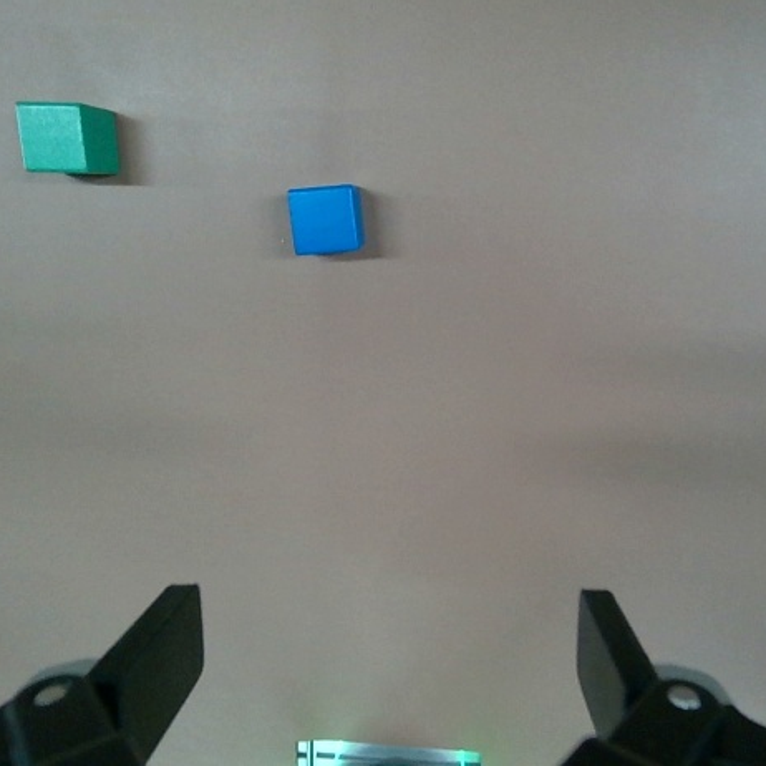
In your own frame, how far and which ways do you need to move to touch the blue cube @ (322, 218)? (in centimeters) A rough figure will do. Spell it out.
Answer: left by seven centimetres / up by fourteen centimetres / forward by thirty-four centimetres
